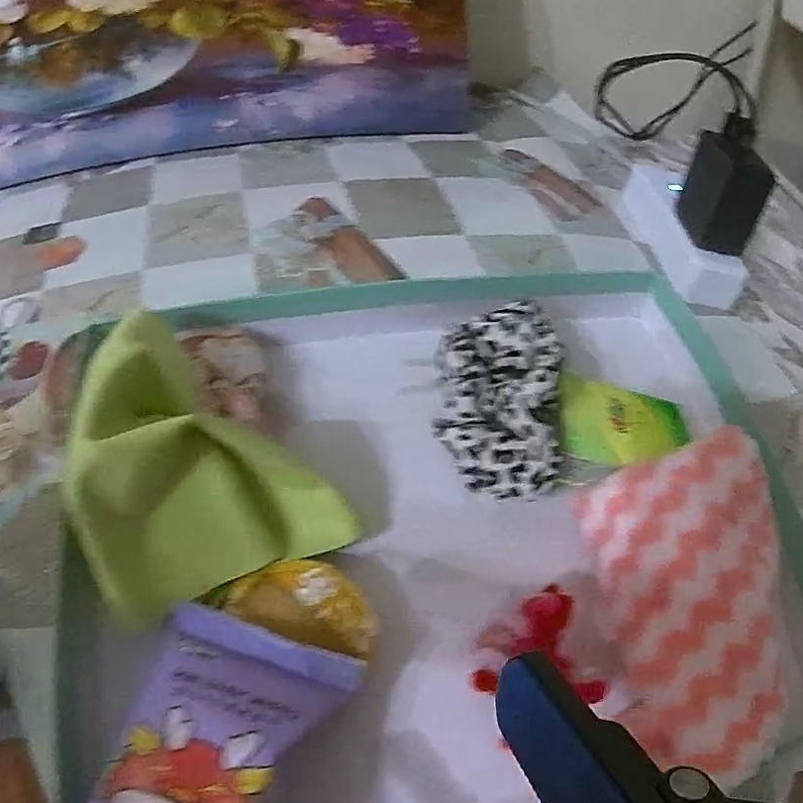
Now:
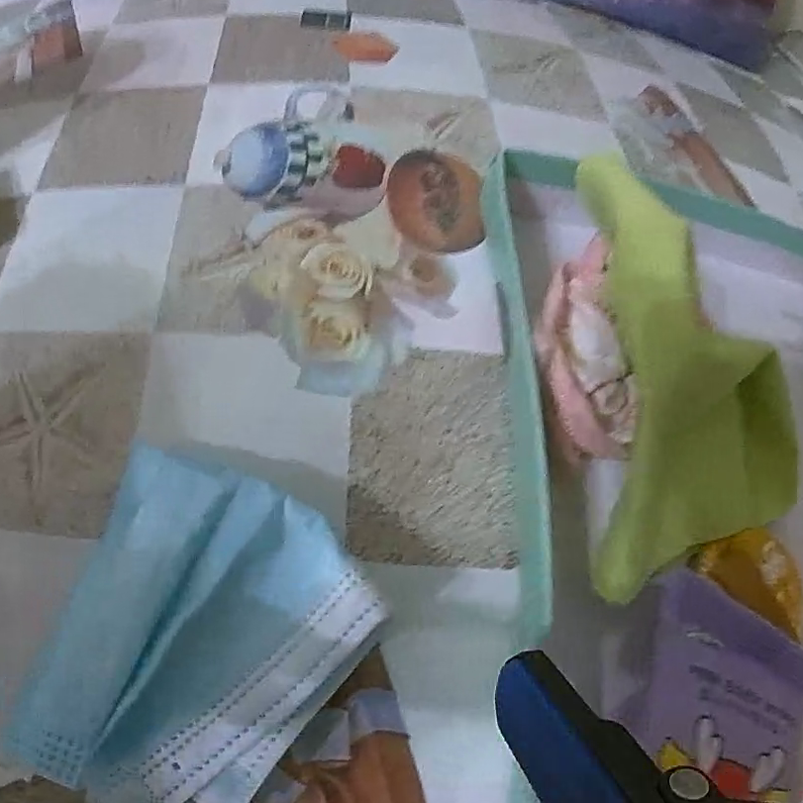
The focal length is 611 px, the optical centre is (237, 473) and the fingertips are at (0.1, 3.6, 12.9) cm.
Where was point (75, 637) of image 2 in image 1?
out of view
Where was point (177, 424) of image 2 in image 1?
out of view
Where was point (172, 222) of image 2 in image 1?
out of view
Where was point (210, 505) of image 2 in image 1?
out of view
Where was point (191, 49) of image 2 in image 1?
out of view
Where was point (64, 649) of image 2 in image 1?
out of view
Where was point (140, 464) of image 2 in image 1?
out of view
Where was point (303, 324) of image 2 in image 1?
out of view
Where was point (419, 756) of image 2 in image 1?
[34, 754]
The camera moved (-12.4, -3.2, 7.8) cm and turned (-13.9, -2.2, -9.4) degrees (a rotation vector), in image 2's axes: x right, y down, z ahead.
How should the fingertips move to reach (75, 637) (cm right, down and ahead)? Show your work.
Same point in image 1: out of view, so can't triangulate
Depth by eye ≈ 13.5 cm
Right of the camera ≈ -3.8 cm
Down from the camera ≈ 3.8 cm
Offset = (right, down, depth) - fingertips = (-3.8, 3.8, 13.5) - (0.1, 3.6, 12.9) = (-3.9, 0.2, 0.6) cm
Is that point where the fingertips would close? maybe
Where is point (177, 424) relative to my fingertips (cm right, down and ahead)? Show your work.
Same point in image 1: out of view, so can't triangulate
Depth by eye ≈ 17.4 cm
Right of the camera = (x - centre x) · depth / focal length = (177 - 237) · 17.4 / 611 = -1.7 cm
Down from the camera = (y - centre y) · depth / focal length = (424 - 473) · 17.4 / 611 = -1.4 cm
Offset = (right, down, depth) - fingertips = (-1.7, -1.4, 17.4) - (0.1, 3.6, 12.9) = (-1.8, -5.0, 4.5) cm
Is that point where the fingertips would close? no
